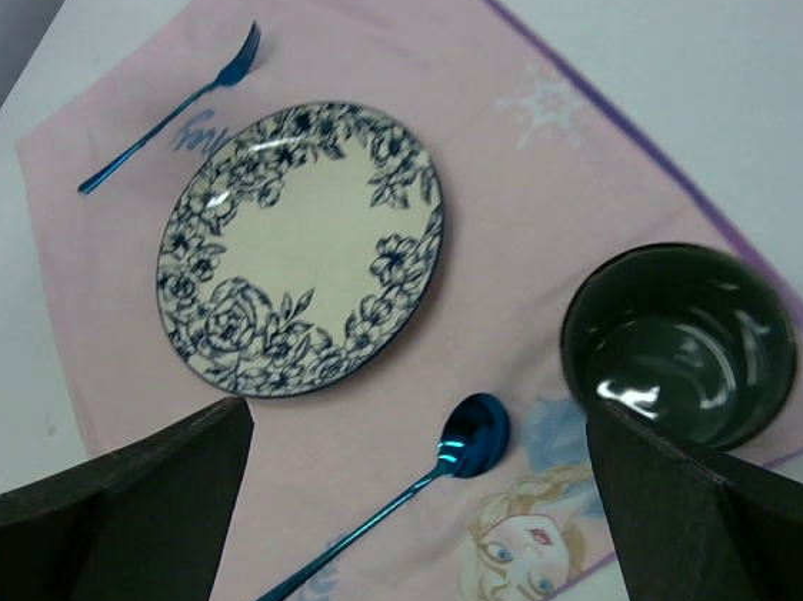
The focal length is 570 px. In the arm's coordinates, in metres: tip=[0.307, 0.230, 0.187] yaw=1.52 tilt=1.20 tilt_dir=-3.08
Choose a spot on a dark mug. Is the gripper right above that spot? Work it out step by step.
Dark mug: at (679, 333)
Going straight down, the gripper lands at: (514, 468)
Error right in the image ≈ 0.093 m
Error up in the image ≈ 0.065 m
Image right, in the arm's axes = (cos(yaw), sin(yaw)) = (cos(1.52), sin(1.52)) = (0.051, 0.999)
Image up, in the arm's axes = (-sin(yaw), cos(yaw)) = (-0.999, 0.051)
Move = error right * image right + error up * image up = 0.093 * (0.051, 0.999) + 0.065 * (-0.999, 0.051) = (-0.060, 0.096) m
Target = tip + move = (0.307, 0.230) + (-0.060, 0.096) = (0.247, 0.326) m
Distance to move = sqrt((-0.060)^2 + 0.096^2) = 0.113 m
Lined up (within 0.02 m)? 0.113 >= 0.02, so no
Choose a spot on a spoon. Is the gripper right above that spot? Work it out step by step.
Spoon: at (475, 433)
Going straight down, the gripper lands at: (514, 468)
Error right in the image ≈ -0.017 m
Error up in the image ≈ 0.017 m
Image right, in the arm's axes = (cos(yaw), sin(yaw)) = (cos(1.52), sin(1.52)) = (0.051, 0.999)
Image up, in the arm's axes = (-sin(yaw), cos(yaw)) = (-0.999, 0.051)
Move = error right * image right + error up * image up = -0.017 * (0.051, 0.999) + 0.017 * (-0.999, 0.051) = (-0.018, -0.016) m
Target = tip + move = (0.307, 0.230) + (-0.018, -0.016) = (0.289, 0.214) m
Distance to move = sqrt((-0.018)^2 + (-0.016)^2) = 0.024 m
Lined up (within 0.02 m)? 0.024 >= 0.02, so no
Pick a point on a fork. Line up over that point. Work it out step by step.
Fork: at (237, 69)
Going straight down, the gripper lands at: (514, 468)
Error right in the image ≈ -0.209 m
Error up in the image ≈ 0.333 m
Image right, in the arm's axes = (cos(yaw), sin(yaw)) = (cos(1.52), sin(1.52)) = (0.051, 0.999)
Image up, in the arm's axes = (-sin(yaw), cos(yaw)) = (-0.999, 0.051)
Move = error right * image right + error up * image up = -0.209 * (0.051, 0.999) + 0.333 * (-0.999, 0.051) = (-0.343, -0.192) m
Target = tip + move = (0.307, 0.230) + (-0.343, -0.192) = (-0.036, 0.038) m
Distance to move = sqrt((-0.343)^2 + (-0.192)^2) = 0.393 m
Lined up before the move (within 0.02 m)? 0.393 >= 0.02, so no
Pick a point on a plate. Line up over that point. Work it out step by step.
Plate: at (300, 246)
Going straight down, the gripper lands at: (514, 468)
Error right in the image ≈ -0.138 m
Error up in the image ≈ 0.155 m
Image right, in the arm's axes = (cos(yaw), sin(yaw)) = (cos(1.52), sin(1.52)) = (0.051, 0.999)
Image up, in the arm's axes = (-sin(yaw), cos(yaw)) = (-0.999, 0.051)
Move = error right * image right + error up * image up = -0.138 * (0.051, 0.999) + 0.155 * (-0.999, 0.051) = (-0.162, -0.130) m
Target = tip + move = (0.307, 0.230) + (-0.162, -0.130) = (0.145, 0.100) m
Distance to move = sqrt((-0.162)^2 + (-0.130)^2) = 0.208 m
Lined up before the move (within 0.02 m)? 0.208 >= 0.02, so no
